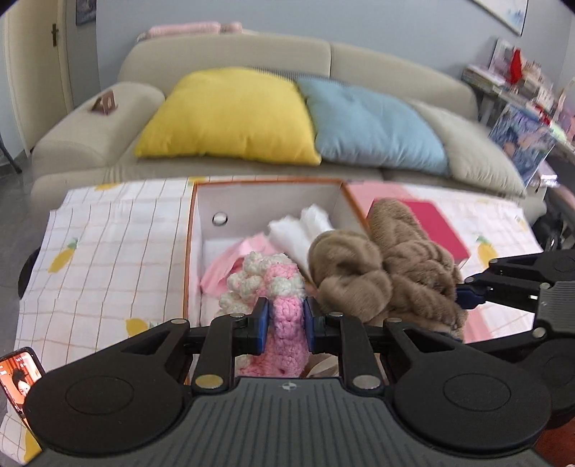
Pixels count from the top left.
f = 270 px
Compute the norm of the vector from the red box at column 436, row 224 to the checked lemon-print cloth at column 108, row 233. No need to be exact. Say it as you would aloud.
fifty-three centimetres

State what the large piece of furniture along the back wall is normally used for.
It is normally used for sitting or lounging on.

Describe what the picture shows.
A black gripper holds a ruffled pink and cream item over an open box on a table with a checked cloth, with fuzzy brown items nearby and a pale sofa behind.

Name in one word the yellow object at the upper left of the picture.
Cushion

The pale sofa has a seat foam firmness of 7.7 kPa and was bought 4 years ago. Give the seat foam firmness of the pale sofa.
The seat foam firmness of the pale sofa is 7.7 kPa.

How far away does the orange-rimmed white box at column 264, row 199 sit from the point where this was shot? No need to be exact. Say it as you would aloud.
thirty-eight centimetres

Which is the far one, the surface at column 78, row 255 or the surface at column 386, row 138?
the surface at column 386, row 138

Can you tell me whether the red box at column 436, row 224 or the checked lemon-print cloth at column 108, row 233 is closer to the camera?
the red box

